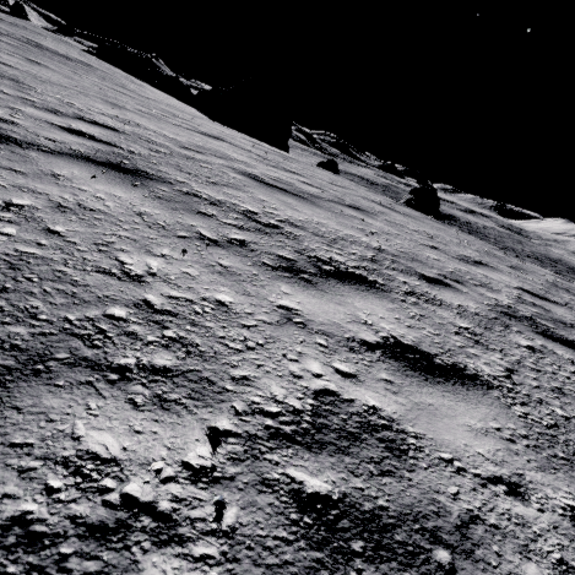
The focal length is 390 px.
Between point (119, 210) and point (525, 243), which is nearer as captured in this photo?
point (119, 210)

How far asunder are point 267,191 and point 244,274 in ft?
9.93

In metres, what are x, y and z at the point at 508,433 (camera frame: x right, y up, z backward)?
(0.96, -0.64, -1.70)

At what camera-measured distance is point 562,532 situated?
125 cm

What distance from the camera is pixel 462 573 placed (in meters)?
0.99

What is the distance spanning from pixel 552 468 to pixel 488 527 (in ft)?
2.04

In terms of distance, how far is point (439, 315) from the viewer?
289 centimetres

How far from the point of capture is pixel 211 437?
3.59ft

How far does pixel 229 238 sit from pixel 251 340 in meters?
1.30

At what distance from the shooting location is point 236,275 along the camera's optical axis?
2.22 meters

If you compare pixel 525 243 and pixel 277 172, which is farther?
pixel 525 243

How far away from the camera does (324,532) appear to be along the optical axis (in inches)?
37.4

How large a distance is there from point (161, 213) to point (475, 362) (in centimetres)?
224

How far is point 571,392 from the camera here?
7.94 feet

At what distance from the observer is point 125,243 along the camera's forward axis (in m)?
2.08

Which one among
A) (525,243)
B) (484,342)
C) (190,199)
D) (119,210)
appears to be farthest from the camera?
(525,243)

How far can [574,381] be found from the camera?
2.62 meters

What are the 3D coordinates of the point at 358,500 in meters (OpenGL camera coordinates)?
(0.20, -0.59, -1.08)

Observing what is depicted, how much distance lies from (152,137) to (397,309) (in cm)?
465

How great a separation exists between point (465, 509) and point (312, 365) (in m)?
0.72

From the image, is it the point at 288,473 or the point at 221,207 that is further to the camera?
the point at 221,207

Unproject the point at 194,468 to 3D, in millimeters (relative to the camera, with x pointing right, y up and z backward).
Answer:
(-238, -462, -978)

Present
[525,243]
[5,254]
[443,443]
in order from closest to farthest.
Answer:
[443,443]
[5,254]
[525,243]
